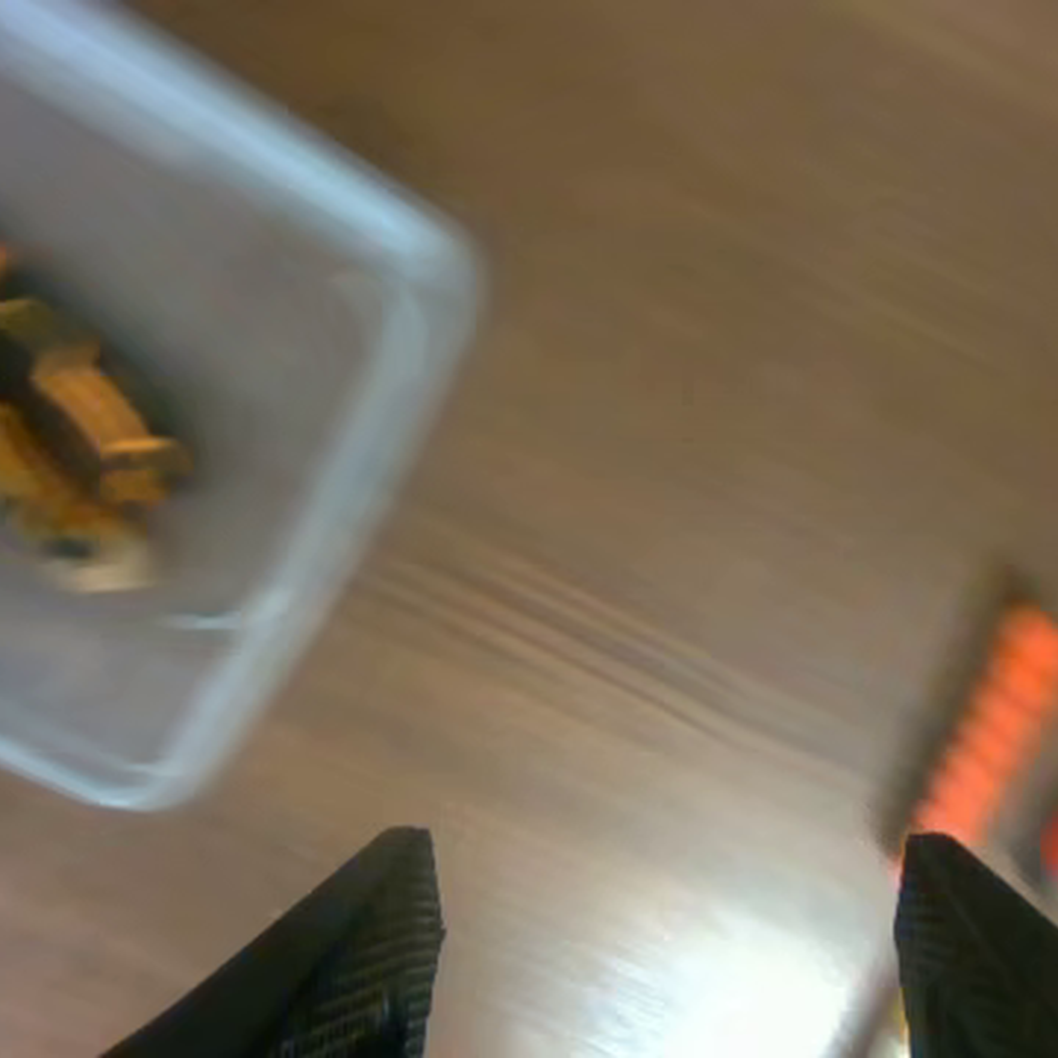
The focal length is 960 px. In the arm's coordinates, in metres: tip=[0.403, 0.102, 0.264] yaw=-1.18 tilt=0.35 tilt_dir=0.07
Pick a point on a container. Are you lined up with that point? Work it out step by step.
Container: at (263, 268)
Where the gripper would land: (579, 544)
Gap right in the picture ≈ -0.114 m
Gap up in the picture ≈ 0.102 m
Picture right, in the arm's axes = (cos(yaw), sin(yaw)) = (cos(-1.18), sin(-1.18)) = (0.381, -0.925)
Picture up, in the arm's axes = (-sin(yaw), cos(yaw)) = (0.925, 0.381)
Move = gap right × picture right + gap up × picture up = -0.114 × (0.381, -0.925) + 0.102 × (0.925, 0.381) = (0.051, 0.144) m
Target = tip + move = (0.403, 0.102) + (0.051, 0.144) = (0.454, 0.246) m
Length of the move = √(0.051² + 0.144²) = 0.153 m
Lined up (within 0.02 m)? 0.153 ≥ 0.02, so no
